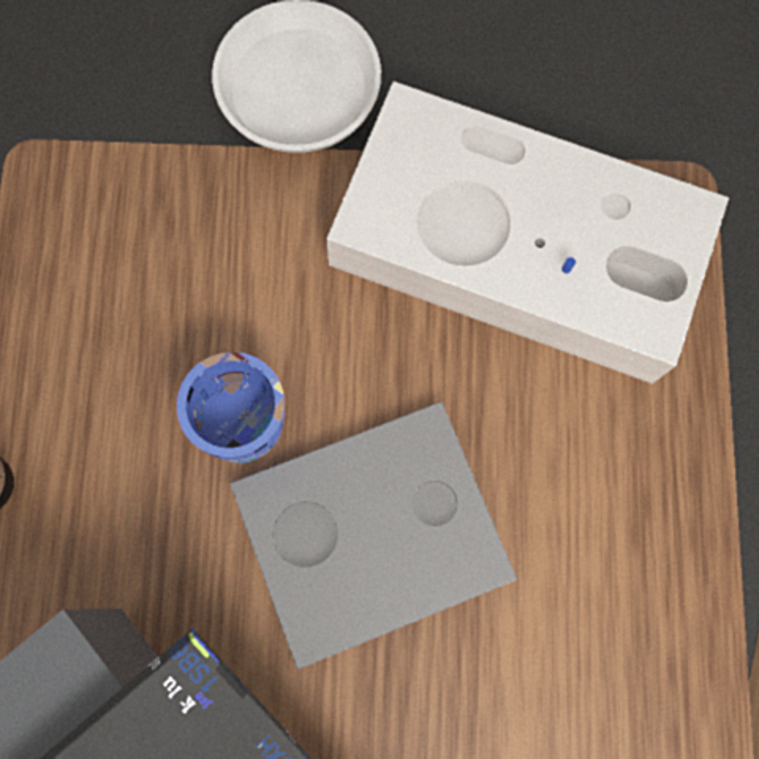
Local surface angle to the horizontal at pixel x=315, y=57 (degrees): 0°
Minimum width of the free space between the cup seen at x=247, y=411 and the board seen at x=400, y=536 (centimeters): 0.8 centimetres
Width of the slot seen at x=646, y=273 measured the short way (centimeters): 2.5 centimetres
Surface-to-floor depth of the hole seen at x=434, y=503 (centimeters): 0.3 centimetres
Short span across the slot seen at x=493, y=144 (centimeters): 1.7 centimetres
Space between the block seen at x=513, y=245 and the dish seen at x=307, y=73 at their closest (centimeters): 0.9 centimetres
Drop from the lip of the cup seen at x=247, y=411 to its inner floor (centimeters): 3.5 centimetres
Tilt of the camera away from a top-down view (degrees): 14°
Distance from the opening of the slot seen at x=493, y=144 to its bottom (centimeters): 0.6 centimetres
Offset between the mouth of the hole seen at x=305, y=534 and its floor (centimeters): 0.4 centimetres
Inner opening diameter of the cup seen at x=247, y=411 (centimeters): 4.6 centimetres
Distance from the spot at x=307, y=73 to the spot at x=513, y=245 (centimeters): 17.4 centimetres
